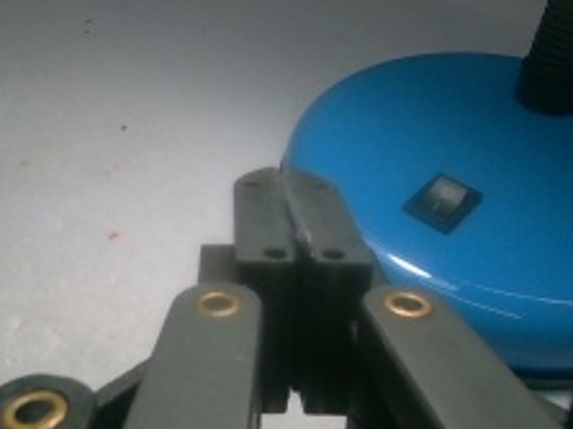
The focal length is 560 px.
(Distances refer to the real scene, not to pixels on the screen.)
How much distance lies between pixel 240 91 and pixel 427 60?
84mm

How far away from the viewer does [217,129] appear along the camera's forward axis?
239 mm

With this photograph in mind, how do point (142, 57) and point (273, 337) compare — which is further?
point (142, 57)

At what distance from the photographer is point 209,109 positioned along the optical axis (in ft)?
0.819

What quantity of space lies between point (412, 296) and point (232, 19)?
26.8 centimetres

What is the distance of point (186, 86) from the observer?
0.263 metres

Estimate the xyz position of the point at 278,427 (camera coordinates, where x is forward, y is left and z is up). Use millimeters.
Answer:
(150, 2, -56)

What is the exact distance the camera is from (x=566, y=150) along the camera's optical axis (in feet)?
0.623

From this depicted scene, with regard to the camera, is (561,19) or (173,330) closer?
(173,330)

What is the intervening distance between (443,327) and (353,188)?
11.1 cm

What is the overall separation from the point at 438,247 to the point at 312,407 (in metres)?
0.090

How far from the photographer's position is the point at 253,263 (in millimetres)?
79

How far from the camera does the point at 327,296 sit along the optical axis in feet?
0.257

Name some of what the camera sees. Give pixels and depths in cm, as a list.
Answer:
- rocker switch (440, 201): 17.1 cm

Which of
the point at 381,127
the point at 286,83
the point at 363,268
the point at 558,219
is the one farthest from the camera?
the point at 286,83

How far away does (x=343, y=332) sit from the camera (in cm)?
8.0

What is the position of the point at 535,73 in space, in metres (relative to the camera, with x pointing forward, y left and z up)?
(0.199, -0.085, 0.049)

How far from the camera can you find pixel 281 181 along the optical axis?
10.6cm
